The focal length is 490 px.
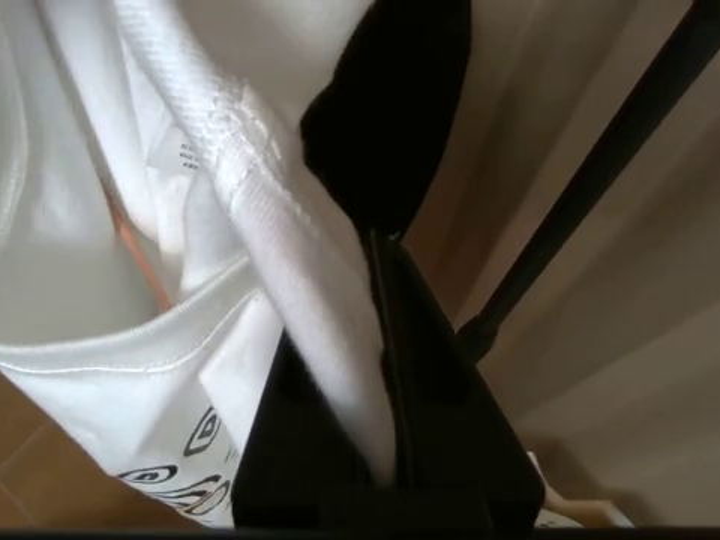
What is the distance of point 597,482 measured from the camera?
100.2 cm

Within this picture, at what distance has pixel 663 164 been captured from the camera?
0.551 metres

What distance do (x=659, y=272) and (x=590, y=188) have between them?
16.88 inches

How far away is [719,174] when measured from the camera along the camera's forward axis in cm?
51.8

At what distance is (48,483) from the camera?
0.947m

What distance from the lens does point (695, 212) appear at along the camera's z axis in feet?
1.827

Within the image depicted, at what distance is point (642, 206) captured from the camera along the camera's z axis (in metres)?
0.595

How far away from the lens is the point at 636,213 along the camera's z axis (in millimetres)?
607

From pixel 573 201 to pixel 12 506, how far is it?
45.52 inches

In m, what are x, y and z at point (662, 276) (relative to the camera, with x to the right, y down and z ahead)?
(0.377, 0.009, 0.638)

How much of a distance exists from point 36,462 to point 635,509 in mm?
1196

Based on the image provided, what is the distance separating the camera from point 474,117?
688 mm

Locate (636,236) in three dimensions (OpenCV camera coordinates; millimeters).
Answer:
(339, -41, 624)

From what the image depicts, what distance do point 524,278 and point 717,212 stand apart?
0.318 metres

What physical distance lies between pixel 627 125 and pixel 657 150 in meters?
0.356

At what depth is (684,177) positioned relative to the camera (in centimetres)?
54.4

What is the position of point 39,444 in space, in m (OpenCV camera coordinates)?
(-0.688, 0.377, 0.979)
